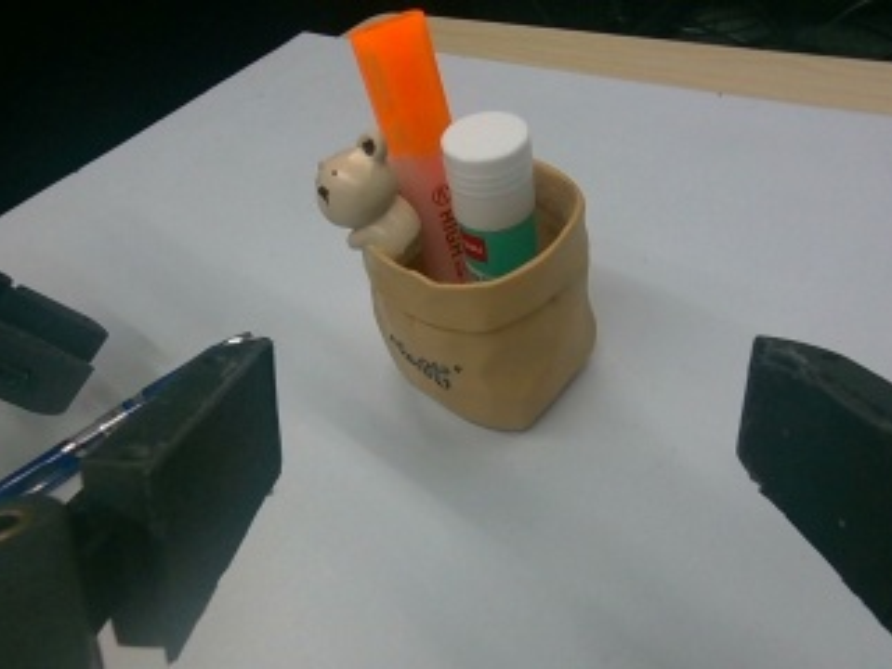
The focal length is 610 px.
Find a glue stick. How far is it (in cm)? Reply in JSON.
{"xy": [486, 140], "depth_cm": 17.0}
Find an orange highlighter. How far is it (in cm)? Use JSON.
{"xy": [391, 43], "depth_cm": 18.3}
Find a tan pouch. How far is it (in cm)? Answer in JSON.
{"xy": [489, 341], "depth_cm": 18.8}
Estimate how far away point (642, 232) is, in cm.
28.5
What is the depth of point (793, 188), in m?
0.282
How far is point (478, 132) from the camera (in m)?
0.173
